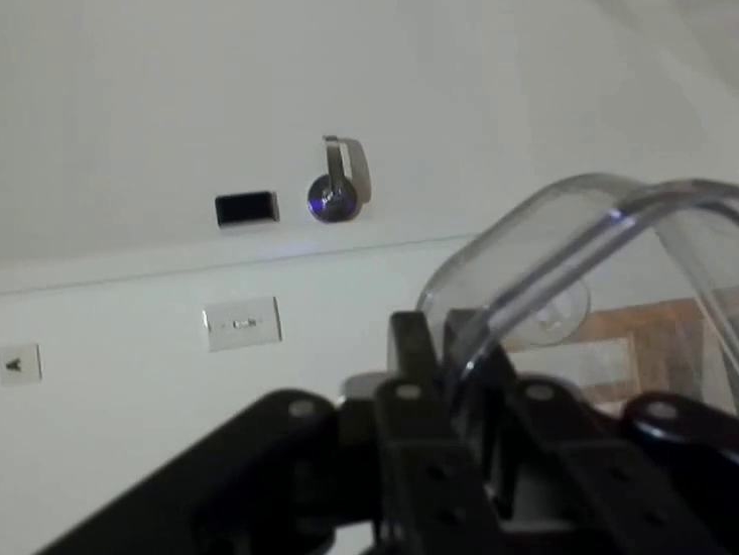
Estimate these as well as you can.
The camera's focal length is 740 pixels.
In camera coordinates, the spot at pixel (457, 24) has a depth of 145.0 cm.
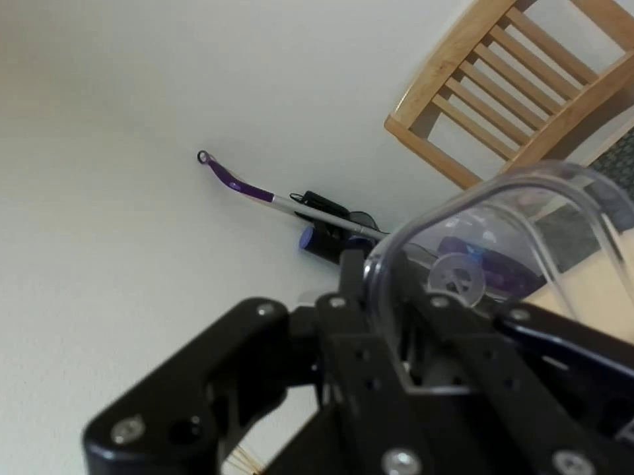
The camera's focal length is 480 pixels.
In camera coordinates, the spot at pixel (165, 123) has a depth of 125.4 cm.
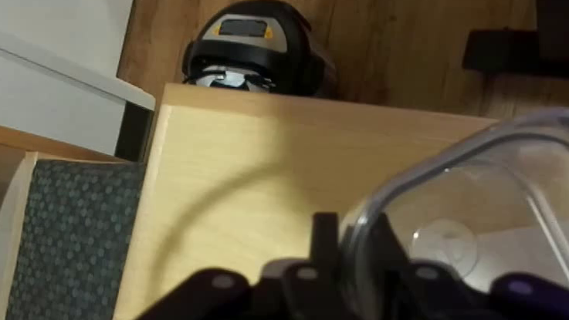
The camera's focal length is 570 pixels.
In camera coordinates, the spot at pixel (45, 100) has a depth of 120.7 cm.
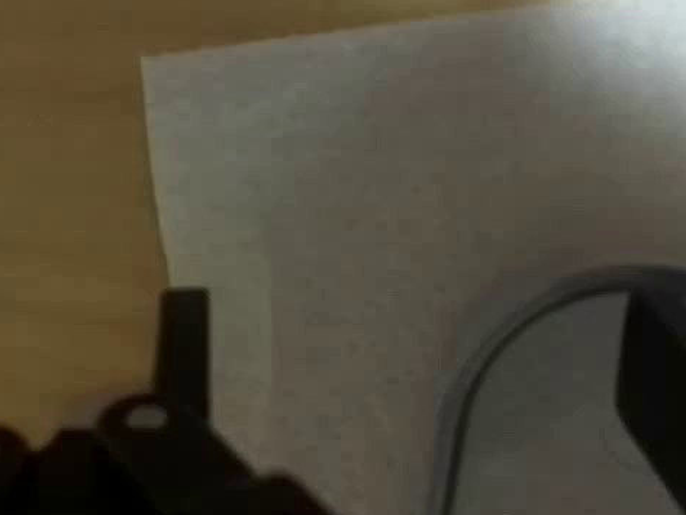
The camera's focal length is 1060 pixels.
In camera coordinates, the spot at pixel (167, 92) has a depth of 19.8 cm.
